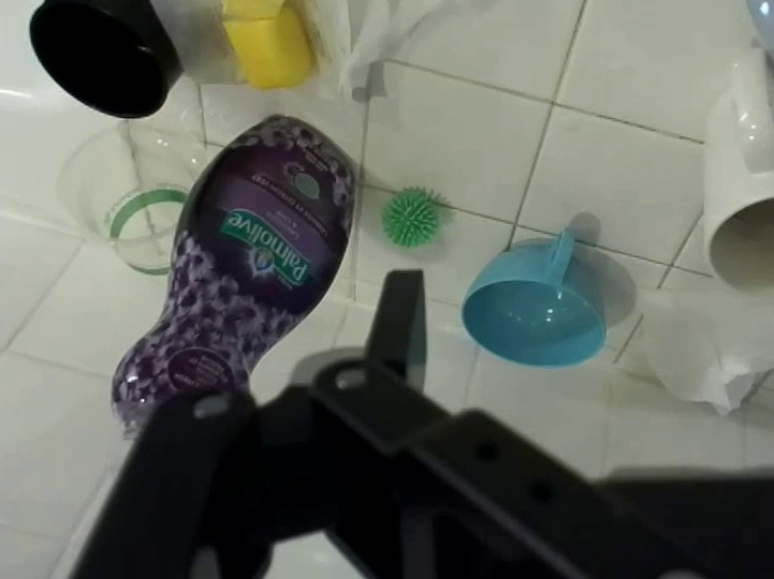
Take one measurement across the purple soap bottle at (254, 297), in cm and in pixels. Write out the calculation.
Physical size ≈ 8.2 cm
Endpoints: (170, 258), (302, 320)
Apparent size = √((302 - 170)² + (320 - 258)²) = 146 px
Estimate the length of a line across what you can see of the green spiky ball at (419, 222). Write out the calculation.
Physical size ≈ 4.1 cm
Endpoints: (386, 200), (438, 235)
Apparent size = √((438 - 386)² + (235 - 200)²) = 63 px
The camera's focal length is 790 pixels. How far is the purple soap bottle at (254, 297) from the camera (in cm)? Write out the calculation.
Depth = focal length × physical size / apparent size = 790 × 8.2 / 146 = 44.4 cm
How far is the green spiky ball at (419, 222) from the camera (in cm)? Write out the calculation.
Depth = focal length × physical size / apparent size = 790 × 4.1 / 63 = 51.4 cm
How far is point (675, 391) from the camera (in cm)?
61.3
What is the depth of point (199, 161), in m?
0.557
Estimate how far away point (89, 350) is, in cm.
57.7
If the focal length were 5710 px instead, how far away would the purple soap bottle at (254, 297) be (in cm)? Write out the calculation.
Depth = focal length × physical size / apparent size = 5710 × 8.2 / 146 = 320.7 cm
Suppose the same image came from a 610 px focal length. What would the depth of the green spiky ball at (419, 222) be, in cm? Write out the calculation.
Depth = focal length × physical size / apparent size = 610 × 4.1 / 63 = 39.7 cm
